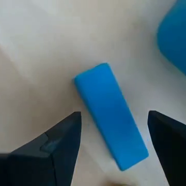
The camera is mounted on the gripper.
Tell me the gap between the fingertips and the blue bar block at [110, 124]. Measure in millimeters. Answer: 12 mm
